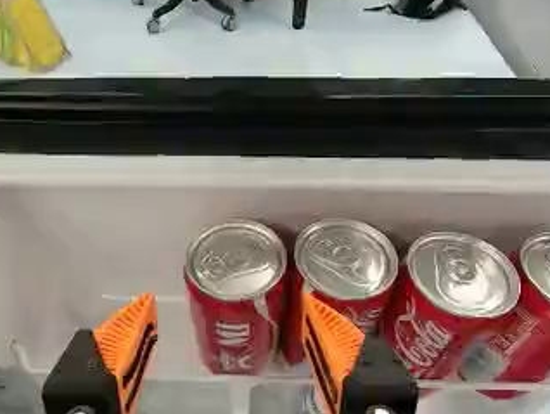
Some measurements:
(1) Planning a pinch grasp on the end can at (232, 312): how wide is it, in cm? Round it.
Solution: 5
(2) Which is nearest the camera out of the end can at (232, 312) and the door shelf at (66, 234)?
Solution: end can
